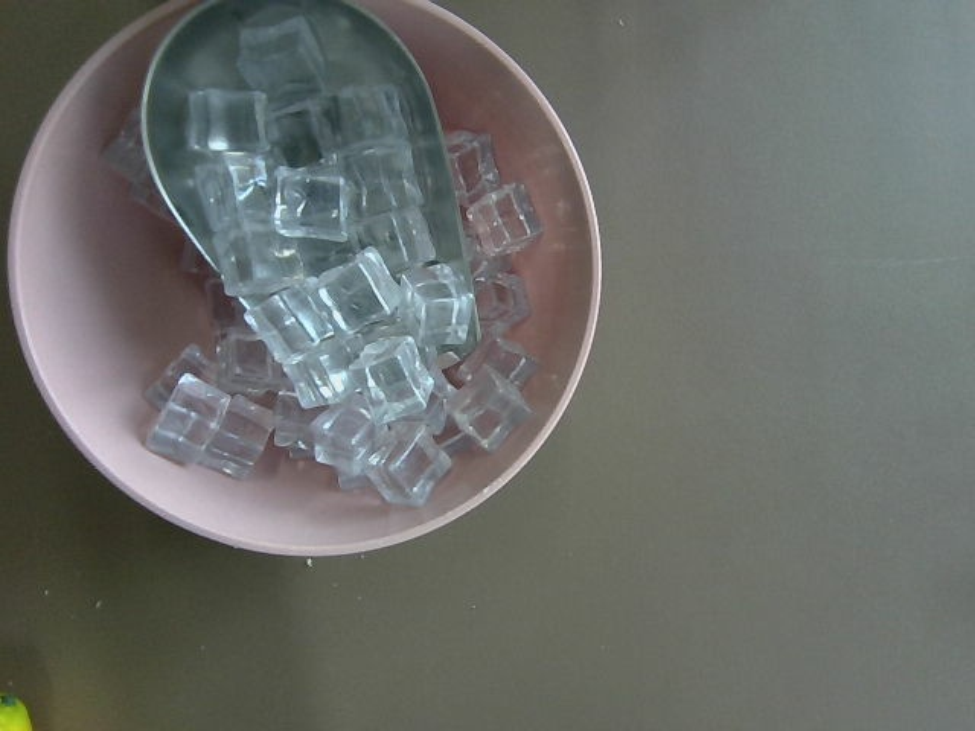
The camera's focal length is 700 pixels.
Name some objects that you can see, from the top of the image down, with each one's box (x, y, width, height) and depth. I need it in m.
1. pink bowl: [9, 0, 591, 556]; 0.268 m
2. clear ice cube: [238, 14, 86, 93]; 0.242 m
3. clear ice cube: [337, 84, 71, 61]; 0.247 m
4. clear ice cube: [187, 88, 81, 64]; 0.243 m
5. clear ice cube: [445, 131, 55, 76]; 0.290 m
6. clear ice cube: [274, 163, 76, 78]; 0.243 m
7. clear ice cube: [466, 183, 76, 73]; 0.292 m
8. clear ice cube: [352, 206, 84, 68]; 0.253 m
9. clear ice cube: [317, 247, 84, 87]; 0.247 m
10. clear ice cube: [401, 263, 73, 84]; 0.251 m
11. clear ice cube: [474, 273, 58, 62]; 0.302 m
12. clear ice cube: [244, 279, 91, 83]; 0.251 m
13. clear ice cube: [352, 337, 82, 86]; 0.251 m
14. clear ice cube: [145, 344, 71, 66]; 0.285 m
15. clear ice cube: [446, 366, 86, 86]; 0.274 m
16. clear ice cube: [146, 373, 84, 91]; 0.268 m
17. clear ice cube: [309, 393, 76, 81]; 0.258 m
18. clear ice cube: [200, 394, 74, 86]; 0.276 m
19. clear ice cube: [367, 422, 84, 85]; 0.266 m

